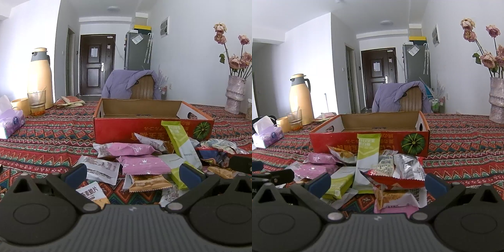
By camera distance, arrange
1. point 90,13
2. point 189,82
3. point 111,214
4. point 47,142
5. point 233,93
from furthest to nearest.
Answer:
1. point 90,13
2. point 189,82
3. point 233,93
4. point 47,142
5. point 111,214

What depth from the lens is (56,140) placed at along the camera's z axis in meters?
0.36

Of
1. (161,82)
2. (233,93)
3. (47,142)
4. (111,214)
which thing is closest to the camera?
(111,214)

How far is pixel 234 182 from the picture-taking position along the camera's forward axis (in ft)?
0.22

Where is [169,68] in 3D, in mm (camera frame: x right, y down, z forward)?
(654, -888, 2055)

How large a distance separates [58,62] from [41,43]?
58.6 cm

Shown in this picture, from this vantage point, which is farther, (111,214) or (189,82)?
(189,82)

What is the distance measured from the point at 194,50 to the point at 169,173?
5.165 ft

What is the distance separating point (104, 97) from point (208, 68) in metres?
1.03

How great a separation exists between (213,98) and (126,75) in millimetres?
840

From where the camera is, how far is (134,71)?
1324 millimetres

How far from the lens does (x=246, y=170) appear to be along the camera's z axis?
113 millimetres

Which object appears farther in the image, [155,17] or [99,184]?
[155,17]

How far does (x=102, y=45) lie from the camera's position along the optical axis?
4.22 meters

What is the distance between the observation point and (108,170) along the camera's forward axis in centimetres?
25.5

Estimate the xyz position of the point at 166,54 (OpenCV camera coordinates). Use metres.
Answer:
(0.646, -1.168, 2.093)

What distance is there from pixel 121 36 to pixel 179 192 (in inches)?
196.24

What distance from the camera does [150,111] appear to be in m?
0.56

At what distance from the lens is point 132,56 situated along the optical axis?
9.639 feet

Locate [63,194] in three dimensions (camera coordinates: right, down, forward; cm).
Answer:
(-3.4, 3.6, 6.7)

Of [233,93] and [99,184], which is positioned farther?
[233,93]

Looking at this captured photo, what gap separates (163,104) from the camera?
1.837 ft

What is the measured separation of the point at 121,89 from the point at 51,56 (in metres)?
1.97
